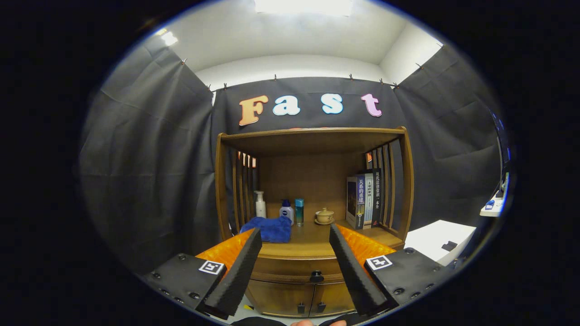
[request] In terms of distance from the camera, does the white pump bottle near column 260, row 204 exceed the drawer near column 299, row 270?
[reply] Yes
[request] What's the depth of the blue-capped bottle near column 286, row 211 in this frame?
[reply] It's 64 centimeters away.
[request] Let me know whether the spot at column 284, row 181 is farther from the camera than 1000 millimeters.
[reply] No
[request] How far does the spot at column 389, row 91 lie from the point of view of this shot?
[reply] I'd estimate 124 centimeters.
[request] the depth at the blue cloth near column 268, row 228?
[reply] Approximately 46 centimeters.
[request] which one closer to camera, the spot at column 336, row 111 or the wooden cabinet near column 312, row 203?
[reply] The wooden cabinet near column 312, row 203 is nearer the lens.
